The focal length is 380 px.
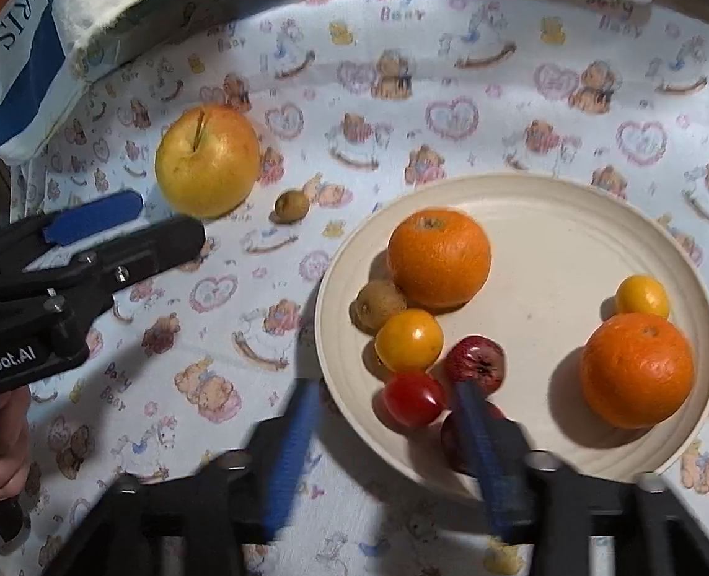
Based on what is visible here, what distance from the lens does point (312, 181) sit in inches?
11.49

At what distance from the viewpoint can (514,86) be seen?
0.648ft

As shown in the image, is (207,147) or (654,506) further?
(207,147)

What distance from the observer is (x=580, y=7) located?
0.140 meters

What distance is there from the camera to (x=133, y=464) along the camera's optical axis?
161 mm

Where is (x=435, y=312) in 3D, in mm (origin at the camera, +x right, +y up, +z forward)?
(40, -12, 183)

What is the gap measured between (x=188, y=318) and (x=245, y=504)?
17.9cm

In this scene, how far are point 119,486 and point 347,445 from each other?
10.3 cm

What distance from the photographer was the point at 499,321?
6.75 inches

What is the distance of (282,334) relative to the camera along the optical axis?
0.202m

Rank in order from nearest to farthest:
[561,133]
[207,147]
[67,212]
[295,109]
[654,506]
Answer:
1. [654,506]
2. [67,212]
3. [561,133]
4. [207,147]
5. [295,109]

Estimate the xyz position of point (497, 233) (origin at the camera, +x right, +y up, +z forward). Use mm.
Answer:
(83, 32, 209)

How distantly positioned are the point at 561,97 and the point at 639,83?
0.178 ft

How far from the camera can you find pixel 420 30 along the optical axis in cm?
19.0

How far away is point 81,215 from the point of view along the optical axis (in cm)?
16.1

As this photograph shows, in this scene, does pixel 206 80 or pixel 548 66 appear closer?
pixel 548 66

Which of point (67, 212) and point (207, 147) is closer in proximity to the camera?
point (67, 212)

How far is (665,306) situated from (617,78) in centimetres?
14.0

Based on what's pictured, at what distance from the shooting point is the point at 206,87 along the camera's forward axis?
0.271 meters

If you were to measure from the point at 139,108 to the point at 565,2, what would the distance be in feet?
1.219

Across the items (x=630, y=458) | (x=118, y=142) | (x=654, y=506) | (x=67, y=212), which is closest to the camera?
(x=654, y=506)

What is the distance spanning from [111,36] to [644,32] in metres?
0.418

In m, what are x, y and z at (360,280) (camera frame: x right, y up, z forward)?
(0.003, 0.004, 0.199)
